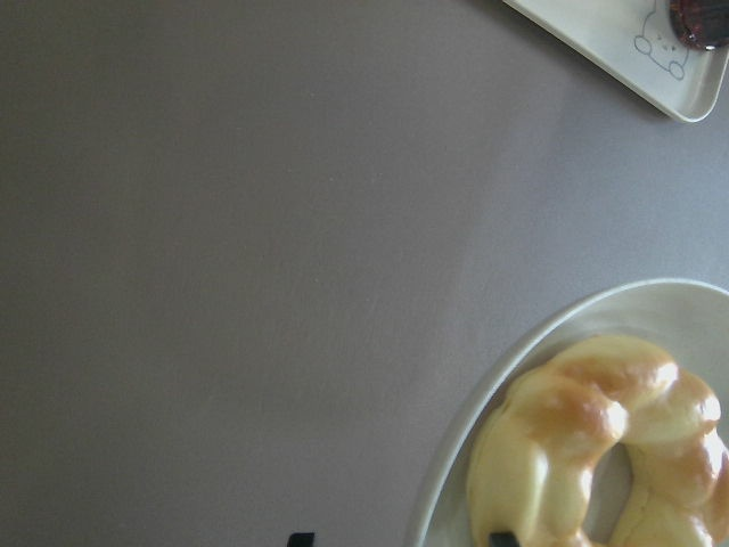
How much distance separates the camera from the point at (570, 179)? I need it in inches. Format: JSON Answer: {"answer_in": 15.2}
Give the depth of the point at (587, 333) relative to the camera. I need it in inches. Format: JSON Answer: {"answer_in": 6.5}
How far away from the viewer does the point at (97, 294) sit? I need it in inches. Format: JSON Answer: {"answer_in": 10.6}
how far apart the point at (247, 66) and the point at (695, 243)
I need it in inches. Format: JSON Answer: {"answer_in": 15.2}
Which is at less depth: the point at (247, 66) or the point at (696, 91)? Format: JSON Answer: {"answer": "point at (247, 66)"}
What's farther from the viewpoint: the point at (695, 243) or the point at (485, 74)? Format: JSON Answer: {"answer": "point at (695, 243)"}
How far is the point at (587, 333) from the point at (485, 74)? I need it in inches. Format: JSON Answer: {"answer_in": 9.5}
Judging from the image, how far is the point at (97, 294) from the point at (570, 179)? I need it in inches. Format: JSON Answer: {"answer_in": 12.6}
